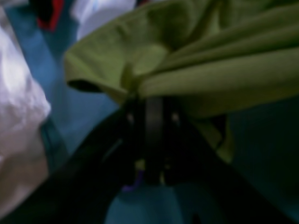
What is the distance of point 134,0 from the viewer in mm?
325

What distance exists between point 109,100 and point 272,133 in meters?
0.22

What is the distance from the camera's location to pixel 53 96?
13.98 inches

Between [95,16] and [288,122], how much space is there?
30.1 cm

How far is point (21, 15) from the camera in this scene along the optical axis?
1.246 ft

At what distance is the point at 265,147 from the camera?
0.891 feet

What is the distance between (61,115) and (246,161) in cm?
27.6

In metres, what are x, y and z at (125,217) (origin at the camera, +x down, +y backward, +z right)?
(0.151, -0.311, -0.034)

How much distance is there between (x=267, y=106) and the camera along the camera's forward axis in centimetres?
27.5

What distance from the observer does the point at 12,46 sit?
31.4 cm

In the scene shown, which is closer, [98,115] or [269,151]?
[269,151]

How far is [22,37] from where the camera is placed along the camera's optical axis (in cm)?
37.7

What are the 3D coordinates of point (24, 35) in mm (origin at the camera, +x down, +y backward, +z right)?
(-128, -376, -208)

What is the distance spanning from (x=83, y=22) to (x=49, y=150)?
8.08 inches

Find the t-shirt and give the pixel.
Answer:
(251, 42)

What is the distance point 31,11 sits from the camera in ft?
1.23

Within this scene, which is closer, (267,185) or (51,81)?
(267,185)
